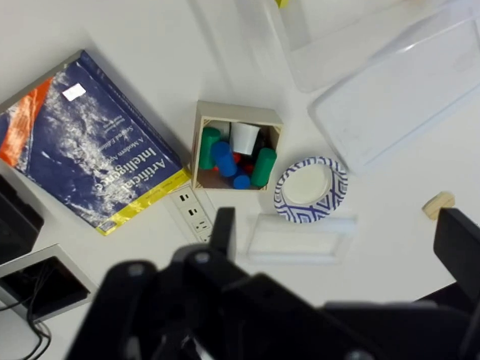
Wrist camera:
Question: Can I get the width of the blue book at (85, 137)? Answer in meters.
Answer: 0.240 m or so.

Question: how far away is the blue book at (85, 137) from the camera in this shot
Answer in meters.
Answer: I'd say 0.535 m.

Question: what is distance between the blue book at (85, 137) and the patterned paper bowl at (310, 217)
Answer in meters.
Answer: I'd say 0.446 m.

